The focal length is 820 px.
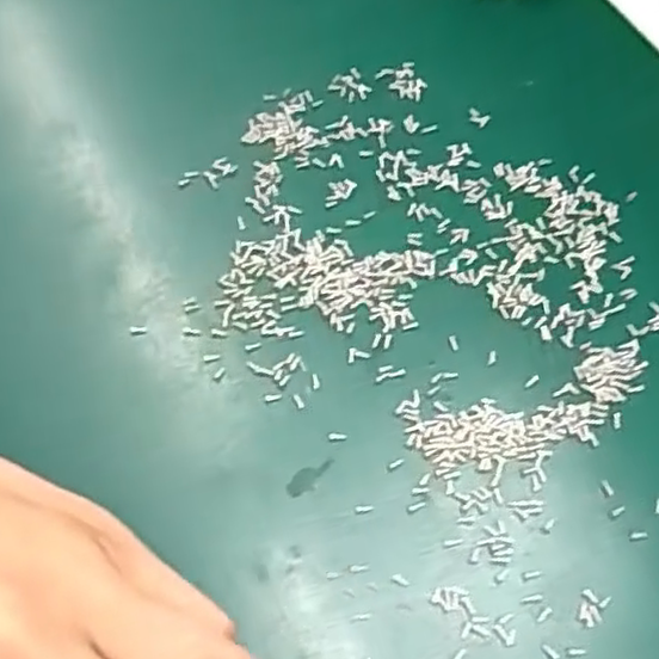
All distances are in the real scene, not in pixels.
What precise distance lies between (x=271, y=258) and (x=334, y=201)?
3.0 centimetres

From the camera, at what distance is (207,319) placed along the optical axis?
250 millimetres

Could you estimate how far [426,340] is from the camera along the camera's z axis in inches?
9.77

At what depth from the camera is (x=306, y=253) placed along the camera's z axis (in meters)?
0.261

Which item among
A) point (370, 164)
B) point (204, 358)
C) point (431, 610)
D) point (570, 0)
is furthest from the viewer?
point (570, 0)

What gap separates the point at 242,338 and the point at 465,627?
0.333 feet

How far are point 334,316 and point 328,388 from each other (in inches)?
0.93

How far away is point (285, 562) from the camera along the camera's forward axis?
0.218 metres

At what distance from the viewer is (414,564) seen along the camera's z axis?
21.9 cm

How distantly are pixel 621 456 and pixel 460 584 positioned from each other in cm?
6.0

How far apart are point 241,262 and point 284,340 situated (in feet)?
0.100

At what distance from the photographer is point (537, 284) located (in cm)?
25.9

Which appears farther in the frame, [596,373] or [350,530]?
[596,373]

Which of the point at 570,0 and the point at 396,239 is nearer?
the point at 396,239

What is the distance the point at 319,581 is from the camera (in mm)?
216

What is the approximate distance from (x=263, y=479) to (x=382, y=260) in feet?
0.257

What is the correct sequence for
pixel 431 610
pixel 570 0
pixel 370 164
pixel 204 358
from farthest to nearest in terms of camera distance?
pixel 570 0
pixel 370 164
pixel 204 358
pixel 431 610

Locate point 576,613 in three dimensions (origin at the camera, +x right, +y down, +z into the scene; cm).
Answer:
(6.3, 7.3, 21.3)

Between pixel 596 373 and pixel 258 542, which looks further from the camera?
pixel 596 373

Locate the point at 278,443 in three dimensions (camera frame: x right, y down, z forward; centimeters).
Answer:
(-1.4, 3.2, 23.4)

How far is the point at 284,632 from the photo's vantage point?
0.210 metres

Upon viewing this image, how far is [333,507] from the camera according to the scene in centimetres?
22.5

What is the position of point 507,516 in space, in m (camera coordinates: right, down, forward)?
(0.048, 0.051, 0.225)
